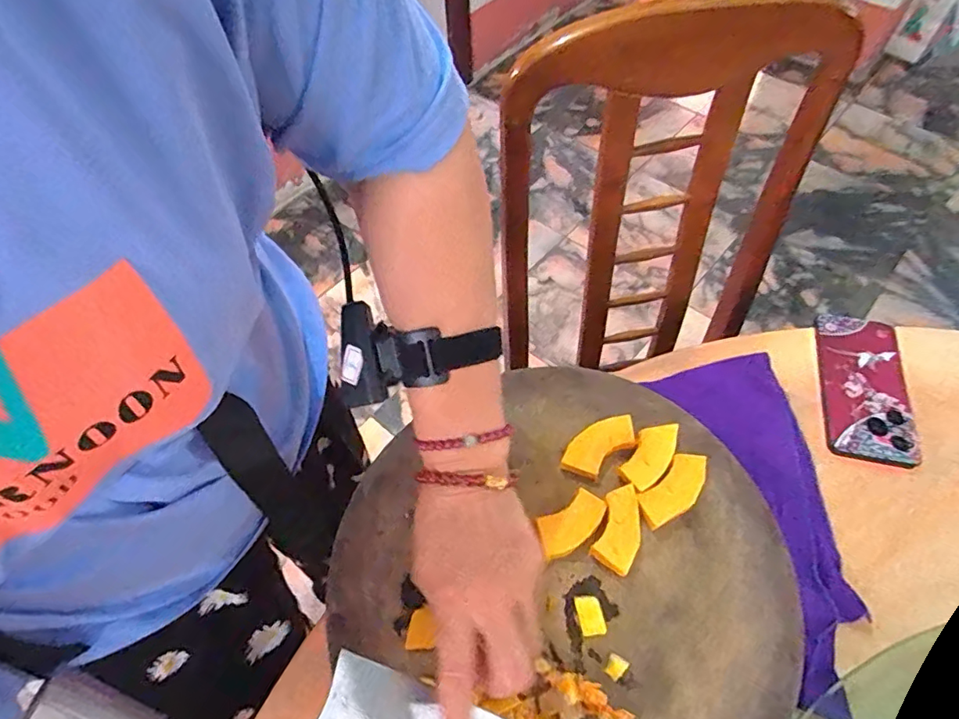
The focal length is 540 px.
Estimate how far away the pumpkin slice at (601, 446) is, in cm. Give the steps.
Edge pixels: (564, 469), (630, 415)
Actual size ≈ 7.3 cm
Size in pixels = √((630 - 564)² + (469 - 415)²) = 85 px
Depth = focal length · actual size / size in pixels = 540 · 7.3 / 85 = 46.4 cm
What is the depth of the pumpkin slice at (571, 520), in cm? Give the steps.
Edge pixels: (541, 544), (604, 501)
Actual size ≈ 6.2 cm
Size in pixels = √((604 - 541)² + (544 - 501)²) = 76 px
Depth = focal length · actual size / size in pixels = 540 · 6.2 / 76 = 44.1 cm
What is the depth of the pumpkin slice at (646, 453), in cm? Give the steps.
Edge pixels: (675, 423), (637, 491)
Actual size ≈ 6.6 cm
Size in pixels = √((675 - 637)² + (491 - 423)²) = 78 px
Depth = focal length · actual size / size in pixels = 540 · 6.6 / 78 = 45.7 cm
